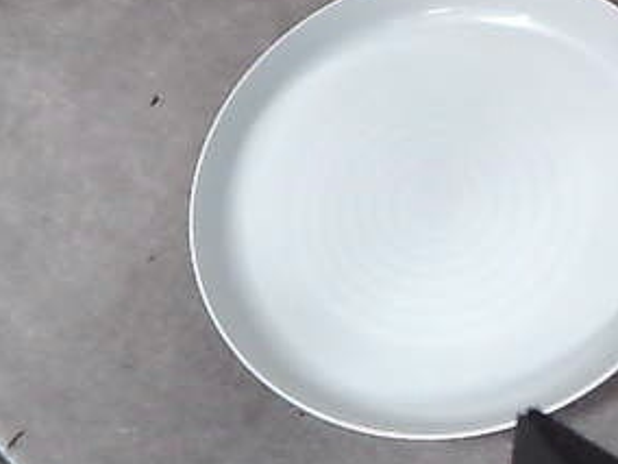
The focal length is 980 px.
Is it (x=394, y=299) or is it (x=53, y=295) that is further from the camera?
(x=53, y=295)

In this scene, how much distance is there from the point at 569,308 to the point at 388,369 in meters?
0.065

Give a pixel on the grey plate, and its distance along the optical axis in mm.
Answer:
(451, 199), 371 mm

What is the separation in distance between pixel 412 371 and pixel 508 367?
0.106ft

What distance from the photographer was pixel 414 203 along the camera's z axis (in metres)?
0.375

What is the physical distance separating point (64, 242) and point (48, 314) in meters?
0.033

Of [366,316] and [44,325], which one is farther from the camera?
[44,325]

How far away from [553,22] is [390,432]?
16.7 centimetres

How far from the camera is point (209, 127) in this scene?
39.9 centimetres

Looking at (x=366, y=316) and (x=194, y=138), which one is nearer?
(x=366, y=316)

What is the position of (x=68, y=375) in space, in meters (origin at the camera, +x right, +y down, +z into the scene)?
(-0.099, 0.059, 0.397)

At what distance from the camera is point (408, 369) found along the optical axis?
351mm

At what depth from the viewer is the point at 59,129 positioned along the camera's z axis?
44.9 cm

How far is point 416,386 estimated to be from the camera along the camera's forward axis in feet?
1.140

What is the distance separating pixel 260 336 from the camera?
368mm

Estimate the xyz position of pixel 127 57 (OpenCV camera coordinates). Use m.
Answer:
(-0.085, -0.082, 0.452)

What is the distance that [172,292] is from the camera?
397mm

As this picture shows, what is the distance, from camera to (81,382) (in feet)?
1.293
